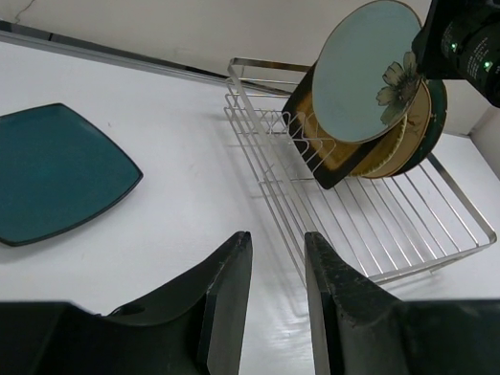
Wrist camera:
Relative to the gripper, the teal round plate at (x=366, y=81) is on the right.
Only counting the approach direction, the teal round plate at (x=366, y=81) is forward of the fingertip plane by 37 cm.
